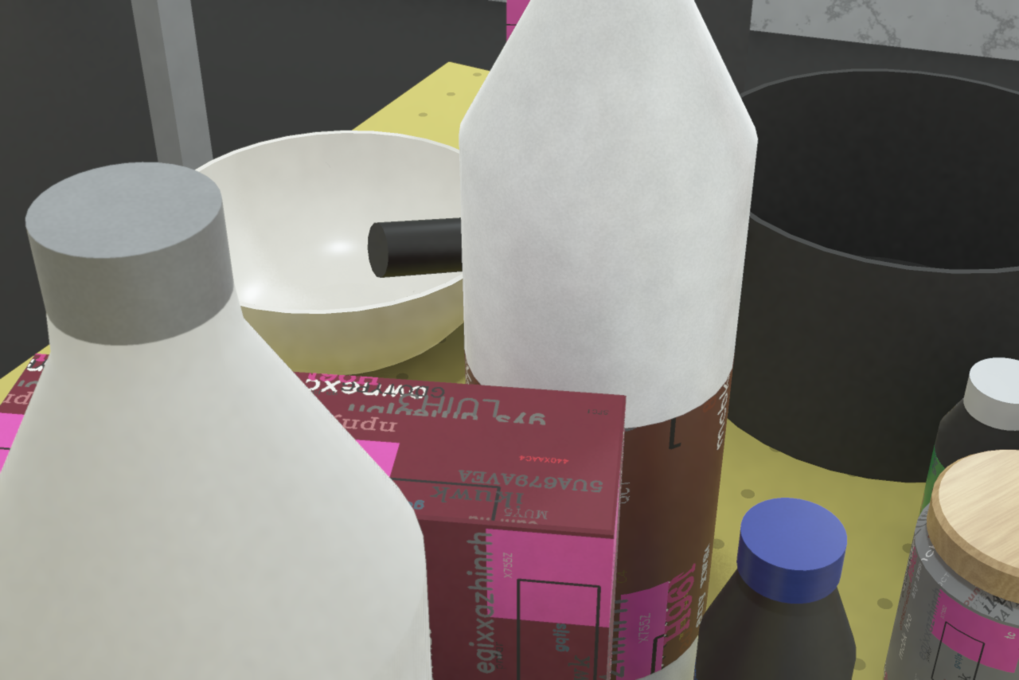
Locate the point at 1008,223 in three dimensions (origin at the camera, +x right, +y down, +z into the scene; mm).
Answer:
(264, -62, 733)

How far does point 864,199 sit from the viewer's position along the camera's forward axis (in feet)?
2.52

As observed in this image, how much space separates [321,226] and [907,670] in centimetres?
41.3

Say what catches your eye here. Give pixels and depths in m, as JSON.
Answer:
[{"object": "bowl", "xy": [321, 245], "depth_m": 0.775}]

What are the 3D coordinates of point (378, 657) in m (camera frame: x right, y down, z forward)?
(-0.023, 0.056, 0.243)

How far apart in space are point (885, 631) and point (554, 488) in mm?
273

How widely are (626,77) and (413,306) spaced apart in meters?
0.28

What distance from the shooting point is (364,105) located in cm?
289.8

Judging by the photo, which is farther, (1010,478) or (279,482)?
(1010,478)

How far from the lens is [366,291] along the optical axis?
29.82 inches

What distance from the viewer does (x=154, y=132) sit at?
72.38 inches

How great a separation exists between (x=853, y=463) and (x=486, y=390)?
0.31 m

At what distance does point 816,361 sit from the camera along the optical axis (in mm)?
611

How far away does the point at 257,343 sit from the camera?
236 millimetres

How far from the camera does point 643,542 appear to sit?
1.475ft

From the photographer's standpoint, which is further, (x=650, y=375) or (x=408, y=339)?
(x=408, y=339)

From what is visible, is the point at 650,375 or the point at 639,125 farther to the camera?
the point at 650,375

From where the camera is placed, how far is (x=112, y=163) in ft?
8.83
